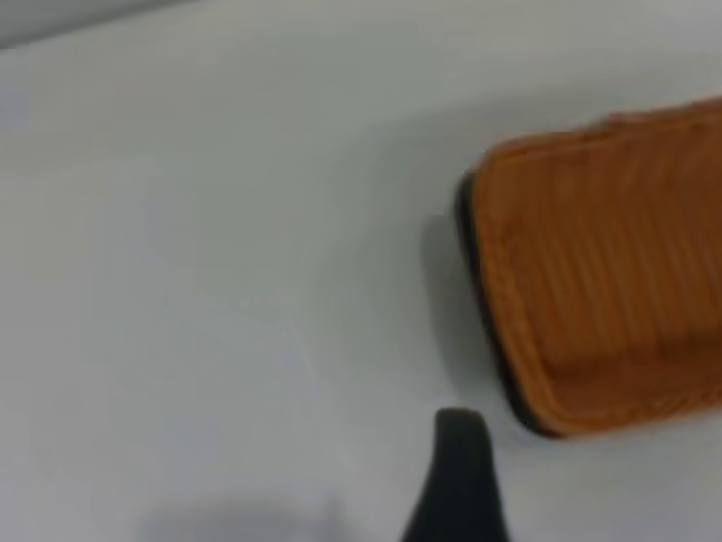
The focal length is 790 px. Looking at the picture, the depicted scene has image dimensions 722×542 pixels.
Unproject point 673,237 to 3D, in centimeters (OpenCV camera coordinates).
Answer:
(26.2, -2.8, 66.7)

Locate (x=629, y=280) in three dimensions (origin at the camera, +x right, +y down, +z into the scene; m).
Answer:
(0.221, 0.008, 0.653)

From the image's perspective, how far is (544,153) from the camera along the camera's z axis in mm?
579

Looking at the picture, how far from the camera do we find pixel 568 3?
0.74m

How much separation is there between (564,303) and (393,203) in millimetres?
163

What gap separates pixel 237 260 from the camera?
0.64 metres

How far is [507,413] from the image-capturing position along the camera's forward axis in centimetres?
62.3

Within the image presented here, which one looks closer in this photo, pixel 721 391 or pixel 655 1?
pixel 721 391

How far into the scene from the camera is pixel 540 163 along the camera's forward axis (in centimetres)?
58.8

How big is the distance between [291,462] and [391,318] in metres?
0.14

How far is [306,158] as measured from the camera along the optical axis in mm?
675

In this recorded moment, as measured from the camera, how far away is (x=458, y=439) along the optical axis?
11.3 centimetres

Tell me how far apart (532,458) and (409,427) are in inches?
3.88

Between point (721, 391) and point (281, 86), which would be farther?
point (281, 86)

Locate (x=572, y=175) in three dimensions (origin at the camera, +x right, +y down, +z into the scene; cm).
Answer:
(16.5, -7.5, 62.0)

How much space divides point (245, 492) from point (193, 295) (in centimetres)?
15.8

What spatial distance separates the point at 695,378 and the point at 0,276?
526 mm

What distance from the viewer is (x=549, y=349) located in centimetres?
62.9

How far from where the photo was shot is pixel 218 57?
69.7cm

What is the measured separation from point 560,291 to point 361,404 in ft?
0.61
